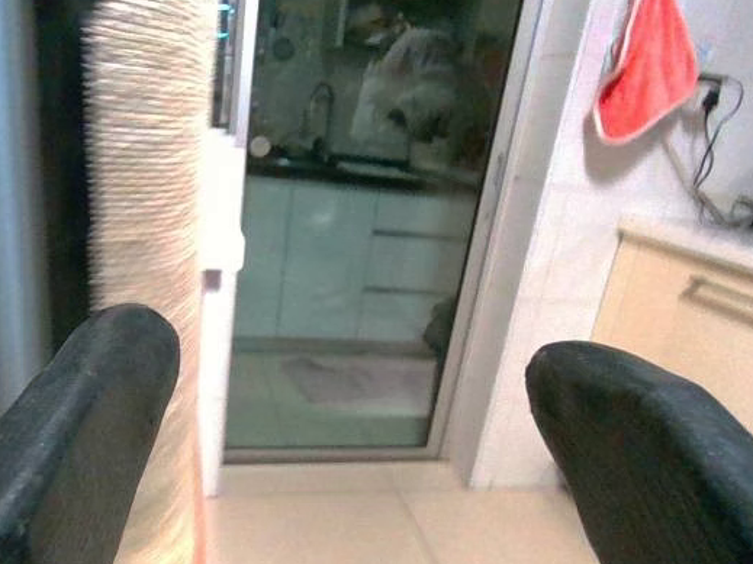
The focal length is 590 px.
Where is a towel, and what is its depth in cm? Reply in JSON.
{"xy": [652, 80], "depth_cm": 106.8}
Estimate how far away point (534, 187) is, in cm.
119.7
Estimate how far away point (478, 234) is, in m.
1.328
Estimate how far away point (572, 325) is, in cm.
132.6
